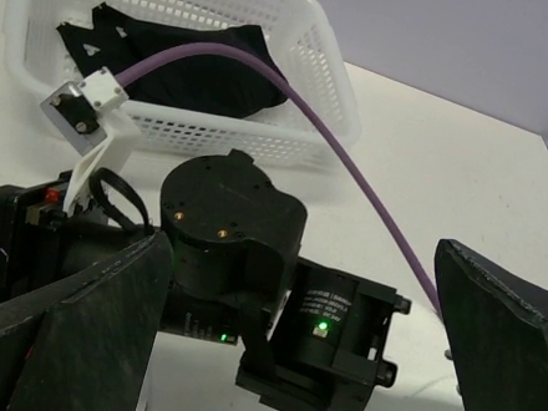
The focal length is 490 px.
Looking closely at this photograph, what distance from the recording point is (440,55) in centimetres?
78.6

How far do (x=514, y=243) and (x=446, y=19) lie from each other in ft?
1.209

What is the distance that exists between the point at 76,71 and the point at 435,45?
539mm

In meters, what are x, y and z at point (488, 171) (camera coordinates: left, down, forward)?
(-0.373, -0.060, 0.813)

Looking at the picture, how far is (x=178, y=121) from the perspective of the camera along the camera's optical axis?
1.483ft

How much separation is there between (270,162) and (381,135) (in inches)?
9.07

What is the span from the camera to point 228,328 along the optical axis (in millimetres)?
285

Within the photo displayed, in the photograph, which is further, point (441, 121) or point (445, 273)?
point (441, 121)

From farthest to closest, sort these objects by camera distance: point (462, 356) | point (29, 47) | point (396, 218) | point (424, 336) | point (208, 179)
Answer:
1. point (396, 218)
2. point (29, 47)
3. point (424, 336)
4. point (208, 179)
5. point (462, 356)

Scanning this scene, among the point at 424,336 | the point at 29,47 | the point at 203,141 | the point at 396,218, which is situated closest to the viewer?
the point at 424,336

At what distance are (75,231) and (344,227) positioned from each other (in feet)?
1.229

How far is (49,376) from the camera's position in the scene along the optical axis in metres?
0.090

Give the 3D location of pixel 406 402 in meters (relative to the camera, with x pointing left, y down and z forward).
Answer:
(-0.072, 0.106, 0.260)

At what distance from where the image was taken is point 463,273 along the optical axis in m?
0.118

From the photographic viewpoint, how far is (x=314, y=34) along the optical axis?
2.063 ft

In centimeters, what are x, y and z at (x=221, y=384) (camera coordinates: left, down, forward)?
(4.6, 15.8, 44.3)

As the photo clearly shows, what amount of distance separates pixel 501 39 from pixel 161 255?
78.8cm

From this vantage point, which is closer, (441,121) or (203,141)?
(203,141)

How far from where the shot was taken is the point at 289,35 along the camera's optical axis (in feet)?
2.175

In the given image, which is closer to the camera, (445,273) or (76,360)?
(76,360)

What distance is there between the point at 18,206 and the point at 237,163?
0.367 ft

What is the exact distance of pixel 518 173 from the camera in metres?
0.853

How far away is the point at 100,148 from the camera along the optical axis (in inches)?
11.18
